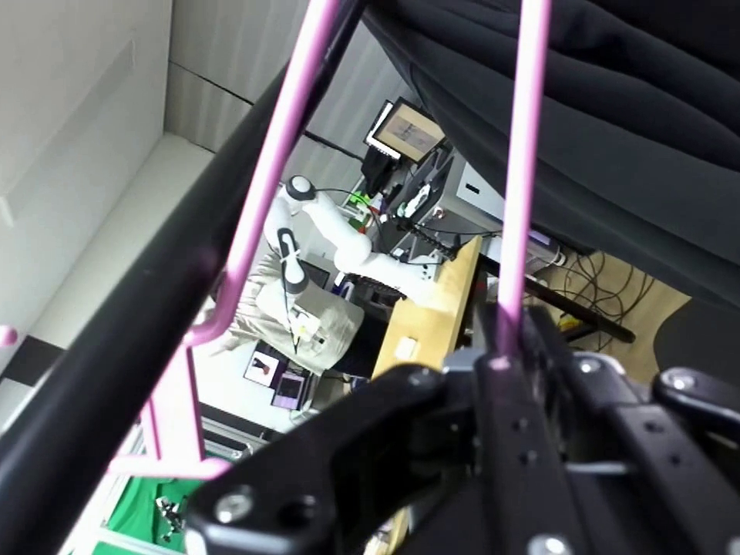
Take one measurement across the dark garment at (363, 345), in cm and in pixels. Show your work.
Real size ≈ 31.4 cm
Edge pixels: (350, 375), (376, 317)
Size in the image = √((376 − 350)² + (375 − 317)²) = 64 px
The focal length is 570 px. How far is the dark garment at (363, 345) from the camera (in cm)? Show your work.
Depth = focal length × real size / size in the image = 570 × 31.4 / 64 = 279.7 cm
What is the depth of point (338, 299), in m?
2.336
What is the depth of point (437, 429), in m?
0.121
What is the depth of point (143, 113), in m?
4.342
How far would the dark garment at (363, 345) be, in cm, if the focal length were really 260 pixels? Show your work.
Depth = focal length × real size / size in the image = 260 × 31.4 / 64 = 127.6 cm
